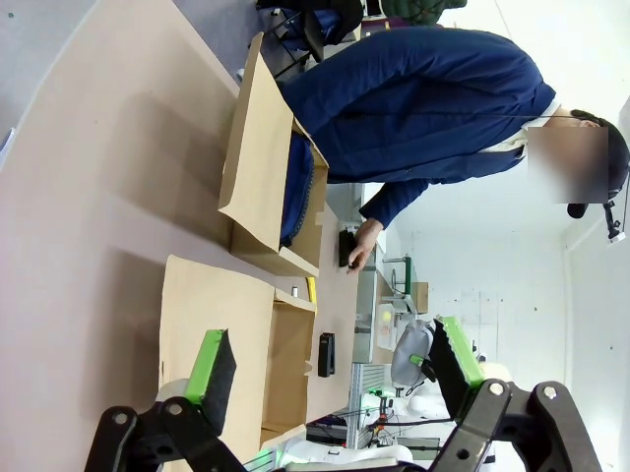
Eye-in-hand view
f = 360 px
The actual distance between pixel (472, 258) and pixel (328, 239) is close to 9.9 feet.
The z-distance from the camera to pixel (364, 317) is 7.3 feet.
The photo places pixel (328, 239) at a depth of 3.2 feet.
